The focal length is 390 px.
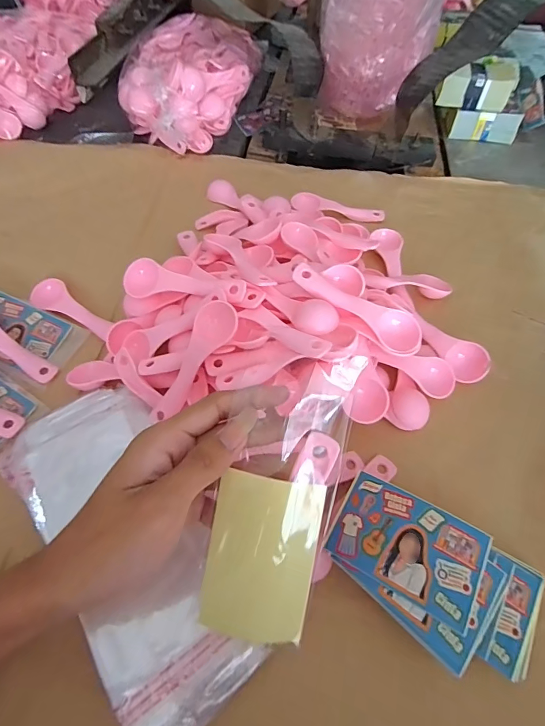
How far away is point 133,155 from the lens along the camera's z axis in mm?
519

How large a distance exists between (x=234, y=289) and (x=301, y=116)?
0.377 metres

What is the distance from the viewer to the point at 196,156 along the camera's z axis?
0.525 metres

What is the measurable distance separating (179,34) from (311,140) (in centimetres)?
27.5

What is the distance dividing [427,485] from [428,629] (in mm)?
101

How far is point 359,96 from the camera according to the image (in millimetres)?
522

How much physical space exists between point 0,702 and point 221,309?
27.6 cm

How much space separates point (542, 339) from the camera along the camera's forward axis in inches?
14.81

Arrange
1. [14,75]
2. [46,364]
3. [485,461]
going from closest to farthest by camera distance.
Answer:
[485,461], [46,364], [14,75]

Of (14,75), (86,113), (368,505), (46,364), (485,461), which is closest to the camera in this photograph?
(368,505)

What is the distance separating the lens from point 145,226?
466mm

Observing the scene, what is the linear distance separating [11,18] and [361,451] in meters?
0.779

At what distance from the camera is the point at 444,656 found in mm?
226

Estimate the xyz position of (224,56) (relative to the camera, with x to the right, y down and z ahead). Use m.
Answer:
(-0.067, -0.426, 0.527)

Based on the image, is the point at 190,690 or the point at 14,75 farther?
the point at 14,75

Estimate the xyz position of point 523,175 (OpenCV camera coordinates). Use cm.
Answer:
(35.2, -26.4, 53.9)

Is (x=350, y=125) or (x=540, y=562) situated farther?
(x=350, y=125)

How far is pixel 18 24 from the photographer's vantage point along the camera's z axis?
56.1 cm

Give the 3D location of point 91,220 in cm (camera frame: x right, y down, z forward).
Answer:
(-21.9, -17.4, 46.7)

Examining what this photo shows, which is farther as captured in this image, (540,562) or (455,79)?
(455,79)

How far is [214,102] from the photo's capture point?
1.659 feet

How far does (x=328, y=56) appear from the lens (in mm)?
496

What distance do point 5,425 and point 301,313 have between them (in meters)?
0.257
